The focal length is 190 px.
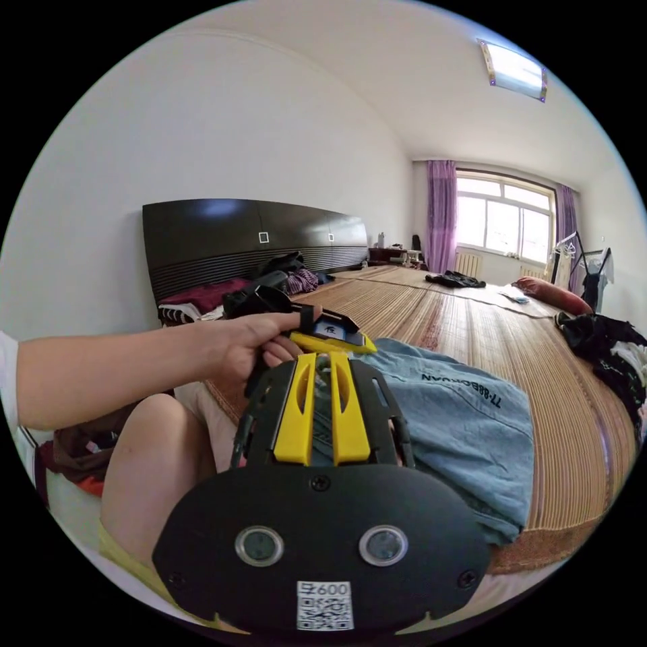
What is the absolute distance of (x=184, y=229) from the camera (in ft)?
2.345

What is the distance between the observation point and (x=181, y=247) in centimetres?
73.1

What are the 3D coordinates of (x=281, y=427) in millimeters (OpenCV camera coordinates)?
(-17, 36, 69)

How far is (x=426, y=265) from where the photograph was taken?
3.144 metres

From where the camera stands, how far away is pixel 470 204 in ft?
7.855

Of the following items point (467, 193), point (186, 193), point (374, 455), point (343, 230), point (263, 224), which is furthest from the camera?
point (467, 193)

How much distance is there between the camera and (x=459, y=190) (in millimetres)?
2391

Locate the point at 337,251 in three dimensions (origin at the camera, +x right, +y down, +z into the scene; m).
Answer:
(0.118, -0.729, 1.578)

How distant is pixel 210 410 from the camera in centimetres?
29.0

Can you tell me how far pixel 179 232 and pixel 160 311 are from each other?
0.397m

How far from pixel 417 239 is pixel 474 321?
10.894 feet

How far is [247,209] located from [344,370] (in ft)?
3.972

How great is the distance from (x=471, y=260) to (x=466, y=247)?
24.9cm

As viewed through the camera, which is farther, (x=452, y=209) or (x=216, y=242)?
(x=452, y=209)

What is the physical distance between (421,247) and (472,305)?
10.254ft

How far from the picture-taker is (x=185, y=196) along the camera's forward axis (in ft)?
2.194

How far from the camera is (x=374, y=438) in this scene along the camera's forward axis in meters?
0.064

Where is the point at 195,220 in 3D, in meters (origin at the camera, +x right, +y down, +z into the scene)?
(-0.654, -0.578, 0.741)

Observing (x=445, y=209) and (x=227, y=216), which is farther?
(x=445, y=209)

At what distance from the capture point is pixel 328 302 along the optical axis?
0.730m

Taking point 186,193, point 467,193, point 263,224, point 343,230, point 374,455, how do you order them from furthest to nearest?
point 467,193 > point 343,230 > point 263,224 > point 186,193 > point 374,455

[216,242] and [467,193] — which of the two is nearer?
[216,242]

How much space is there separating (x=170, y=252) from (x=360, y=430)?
3.522 feet
